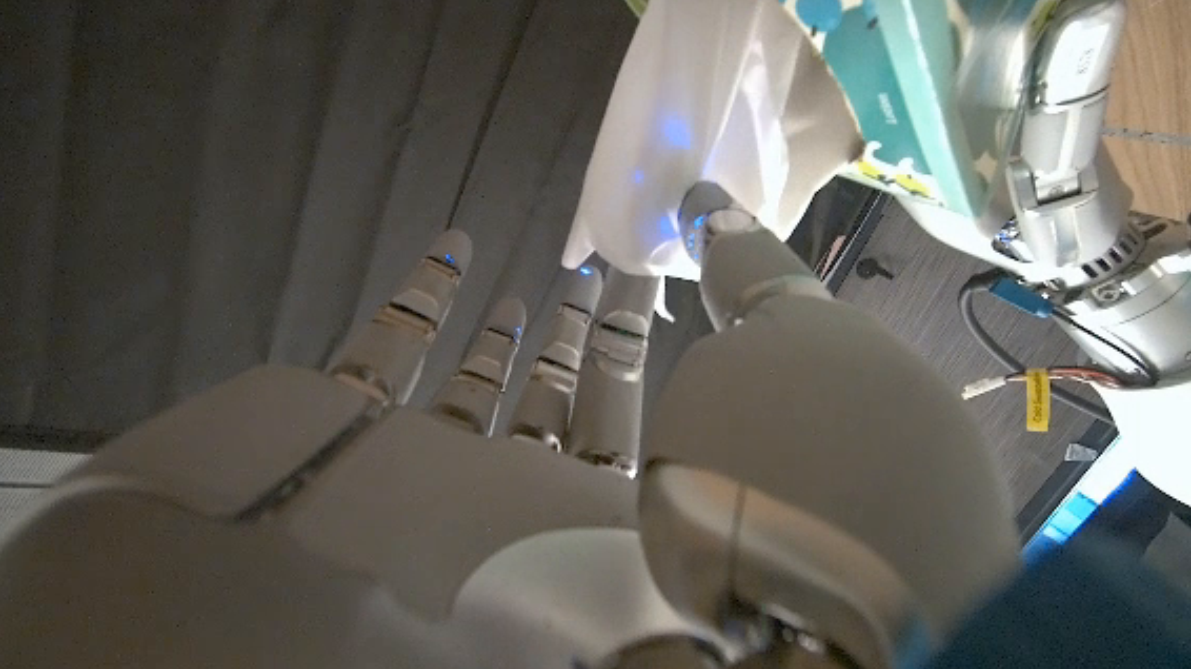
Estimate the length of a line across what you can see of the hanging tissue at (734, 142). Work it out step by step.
Real size ~ 6.5 cm
Edges: (611, 101), (833, 175)
Size in the image = sqrt((833 - 611)**2 + (175 - 101)**2) = 234 px
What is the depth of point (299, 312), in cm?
62.3
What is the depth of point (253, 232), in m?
0.562
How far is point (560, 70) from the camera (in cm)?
63.7
